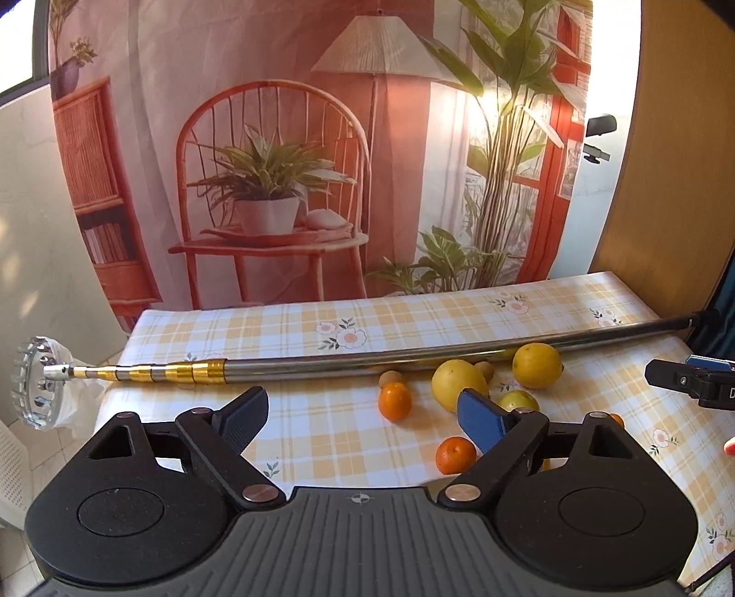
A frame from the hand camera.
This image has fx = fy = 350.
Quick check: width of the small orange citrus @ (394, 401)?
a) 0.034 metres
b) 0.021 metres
a
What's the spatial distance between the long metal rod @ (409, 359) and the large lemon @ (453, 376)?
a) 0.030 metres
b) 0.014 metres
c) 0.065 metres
c
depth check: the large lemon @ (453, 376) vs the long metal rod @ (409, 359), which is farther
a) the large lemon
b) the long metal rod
b
